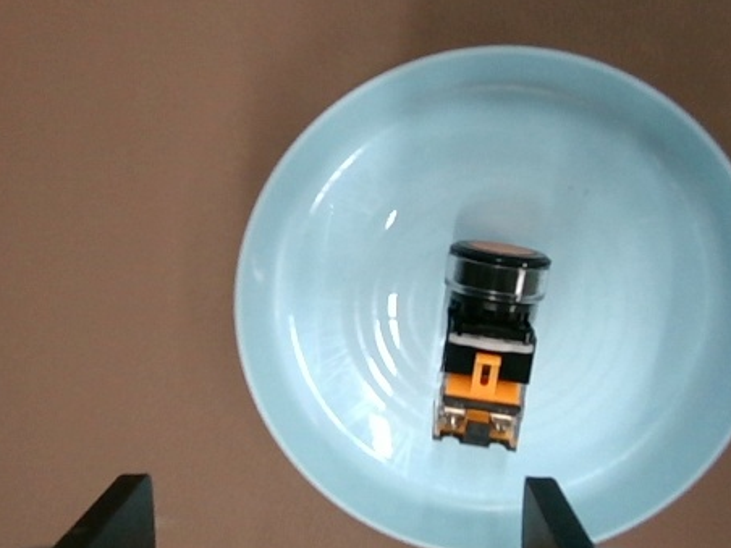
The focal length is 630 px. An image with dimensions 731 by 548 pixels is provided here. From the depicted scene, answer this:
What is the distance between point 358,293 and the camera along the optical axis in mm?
239

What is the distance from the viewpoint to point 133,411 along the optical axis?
0.270m

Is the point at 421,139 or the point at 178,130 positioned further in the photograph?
the point at 178,130

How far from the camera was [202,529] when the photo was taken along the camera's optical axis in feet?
0.909

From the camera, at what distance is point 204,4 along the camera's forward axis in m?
0.232

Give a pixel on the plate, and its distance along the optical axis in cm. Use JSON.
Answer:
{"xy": [333, 286], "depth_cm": 23.9}

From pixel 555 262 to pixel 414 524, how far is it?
4.46 inches

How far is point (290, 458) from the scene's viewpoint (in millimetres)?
238

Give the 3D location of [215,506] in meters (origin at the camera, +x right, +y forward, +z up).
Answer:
(-0.065, 0.274, -0.102)

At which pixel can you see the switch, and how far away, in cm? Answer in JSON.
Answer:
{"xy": [490, 349], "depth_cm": 20.3}

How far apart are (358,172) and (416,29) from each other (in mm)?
55

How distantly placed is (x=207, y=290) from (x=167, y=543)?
0.121m

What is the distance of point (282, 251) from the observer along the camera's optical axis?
234mm

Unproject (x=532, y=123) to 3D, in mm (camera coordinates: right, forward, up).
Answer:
(59, 219, 53)

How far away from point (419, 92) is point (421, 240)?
0.052 meters

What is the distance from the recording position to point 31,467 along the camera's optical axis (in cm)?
28.3

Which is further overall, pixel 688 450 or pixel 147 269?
pixel 147 269

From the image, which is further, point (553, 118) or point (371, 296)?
point (371, 296)

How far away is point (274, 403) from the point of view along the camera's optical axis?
9.45 inches
